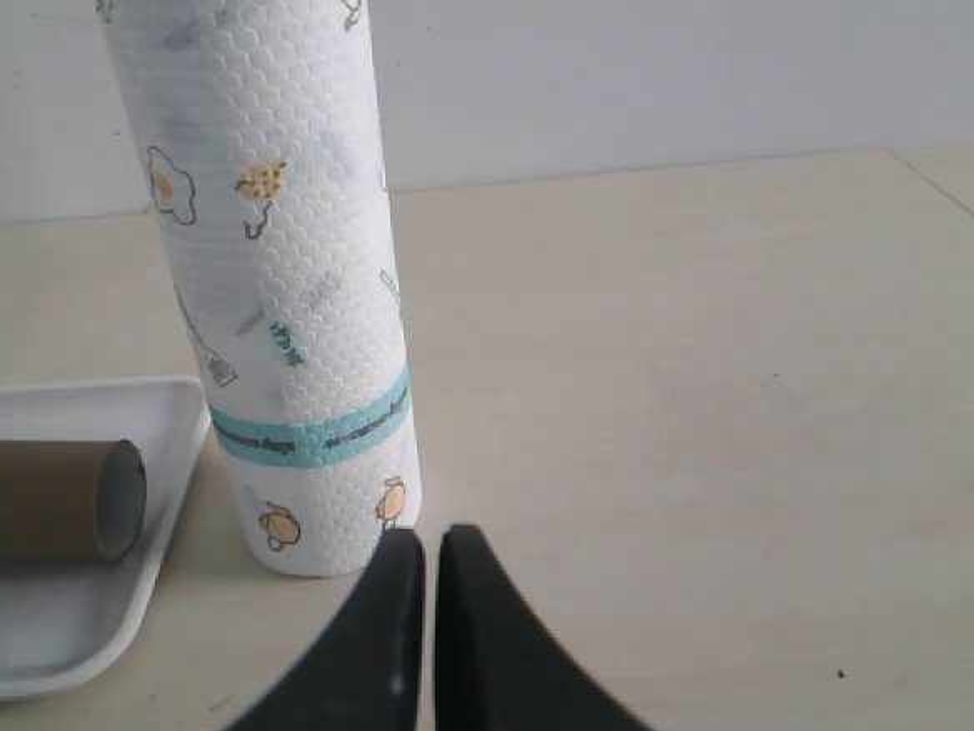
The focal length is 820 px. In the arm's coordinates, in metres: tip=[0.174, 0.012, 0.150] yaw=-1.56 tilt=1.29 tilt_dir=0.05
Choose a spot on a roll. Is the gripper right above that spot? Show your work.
Roll: at (282, 282)
Where the gripper would land: below the picture
Error right in the picture ≈ -0.055 m
Error up in the picture ≈ 0.156 m
Picture right, in the arm's axes = (cos(yaw), sin(yaw)) = (cos(-1.56), sin(-1.56)) = (0.011, -1.000)
Picture up, in the arm's axes = (-sin(yaw), cos(yaw)) = (1.000, 0.011)
Move = error right · picture right + error up · picture up = -0.055 · (0.011, -1.000) + 0.156 · (1.000, 0.011) = (0.155, 0.057) m
Target = tip + move = (0.174, 0.012) + (0.155, 0.057) = (0.329, 0.069) m
Distance to move = √(0.155² + 0.057²) = 0.165 m
Lined up (within 0.02 m)? 0.165 ≥ 0.02, so no
